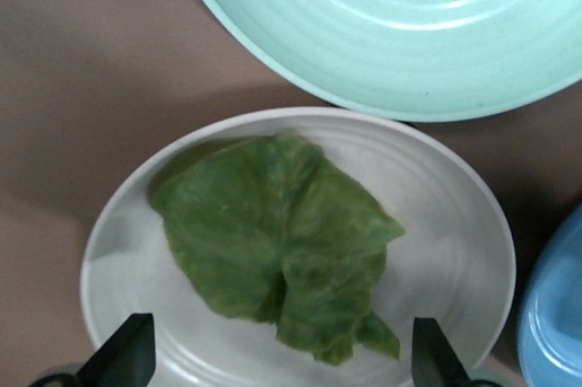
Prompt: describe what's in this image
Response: A green leaf that looks like lettuce sits on a whitish plate on a brown surface, with a mint green dish above, a blue dish at the right edge and two dark gripper fingers at the bottom.

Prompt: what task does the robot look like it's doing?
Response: It looks like it's either about to pick up the leaf from the plate or has just put it there.

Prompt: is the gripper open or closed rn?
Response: It's open, with the two fingers spread wide apart.

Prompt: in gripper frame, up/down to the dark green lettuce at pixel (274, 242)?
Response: up by 3.1 cm

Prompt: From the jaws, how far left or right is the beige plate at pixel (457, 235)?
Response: right by 7.9 cm

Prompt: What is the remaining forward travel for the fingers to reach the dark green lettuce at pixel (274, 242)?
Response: about 2.5 cm

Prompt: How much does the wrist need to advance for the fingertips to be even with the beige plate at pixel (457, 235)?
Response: about 4.6 cm

